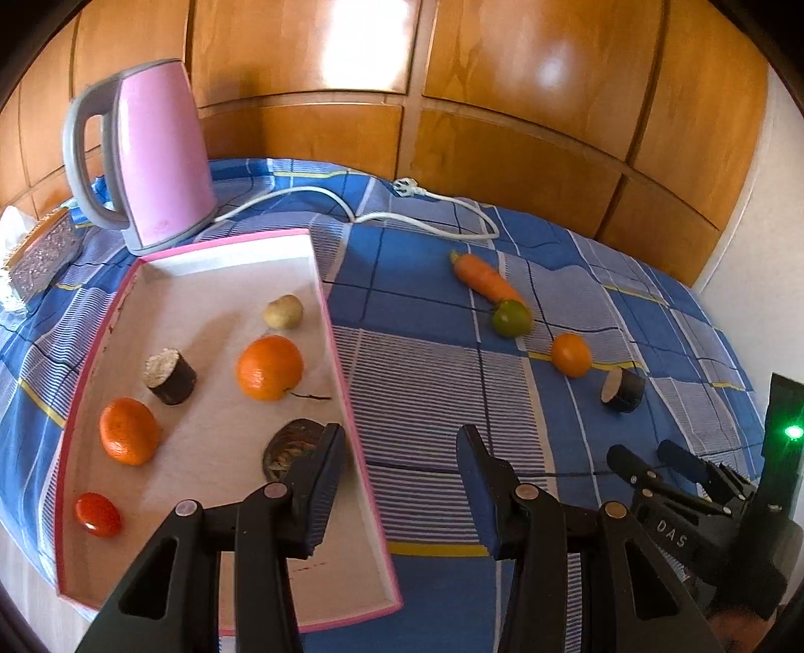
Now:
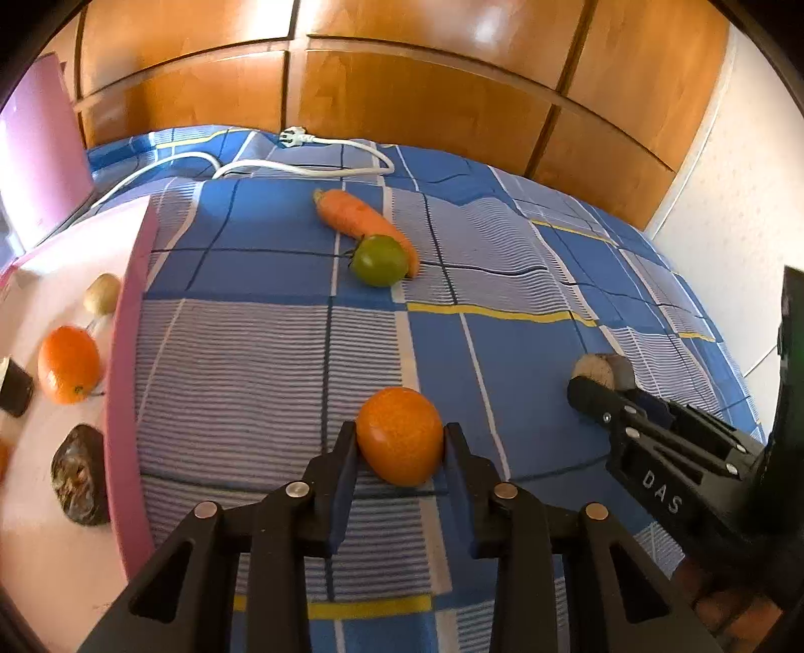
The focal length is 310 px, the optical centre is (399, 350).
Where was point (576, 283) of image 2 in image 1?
[634, 341]
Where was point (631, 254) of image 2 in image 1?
[679, 313]
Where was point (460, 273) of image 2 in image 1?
[558, 330]
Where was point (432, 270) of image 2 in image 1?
[541, 327]
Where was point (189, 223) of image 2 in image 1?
[341, 260]
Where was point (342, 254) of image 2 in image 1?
[478, 309]
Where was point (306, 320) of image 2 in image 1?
[464, 358]
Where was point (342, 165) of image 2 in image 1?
[459, 225]
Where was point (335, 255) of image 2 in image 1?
[473, 308]
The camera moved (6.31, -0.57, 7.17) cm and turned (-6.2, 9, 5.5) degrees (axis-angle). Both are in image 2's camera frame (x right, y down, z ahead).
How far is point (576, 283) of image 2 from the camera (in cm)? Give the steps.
In image 1: (634, 341)
Lens distortion: too large to triangulate
Depth by eye ≈ 25.0 cm
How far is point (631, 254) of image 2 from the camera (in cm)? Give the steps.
In image 1: (679, 313)
Lens distortion: too large to triangulate
Depth by eye ≈ 34.8 cm
